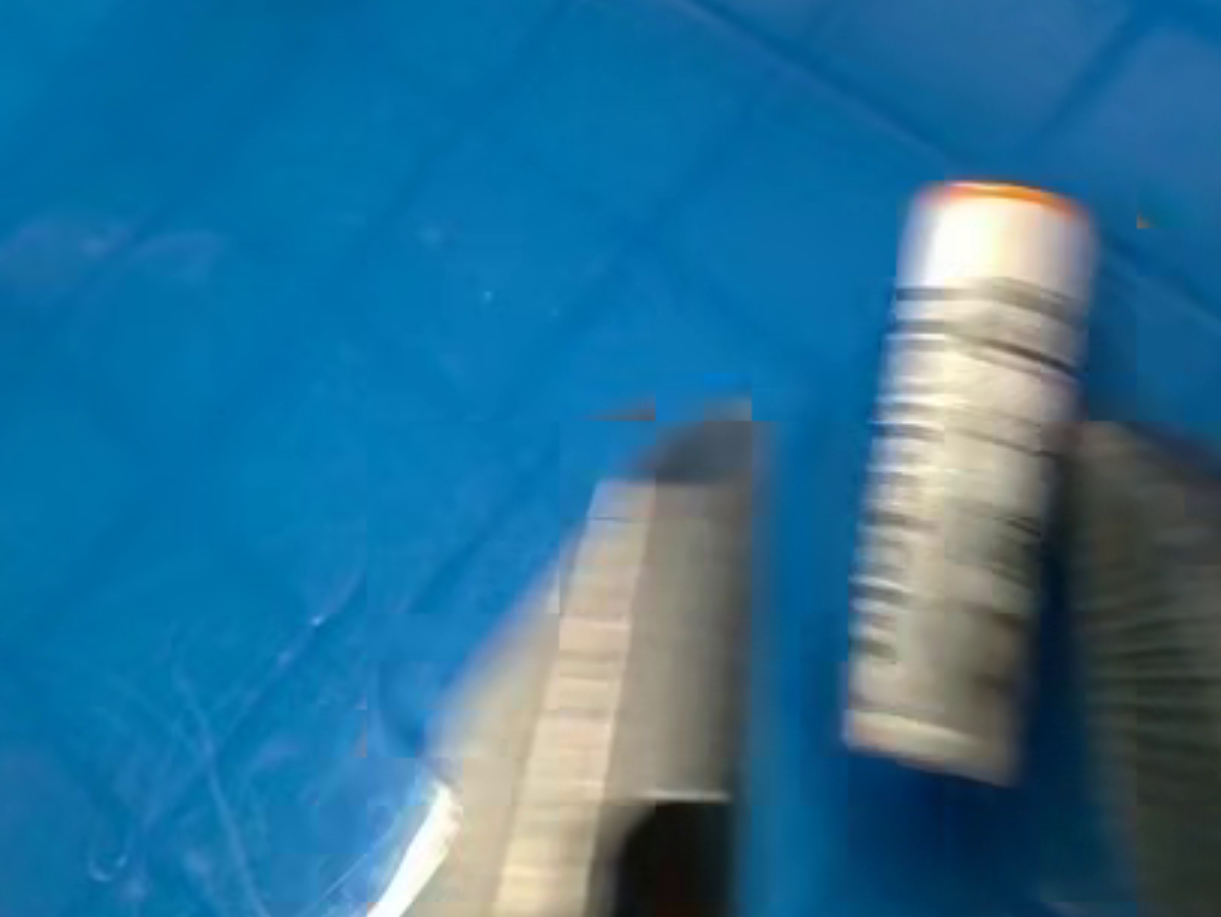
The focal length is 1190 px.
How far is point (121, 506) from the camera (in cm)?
12.9
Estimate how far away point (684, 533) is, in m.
0.078
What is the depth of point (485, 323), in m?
0.126
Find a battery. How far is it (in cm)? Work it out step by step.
Position in the image: (975, 410)
Endpoints: (925, 764), (1007, 186)
Apparent size = sqrt((1007 - 925)**2 + (764 - 186)**2) = 584 px
Real size ~ 5.0 cm
Distance from the camera = focal length * real size / apparent size = 1190 * 5.0 / 584 = 10.2 cm
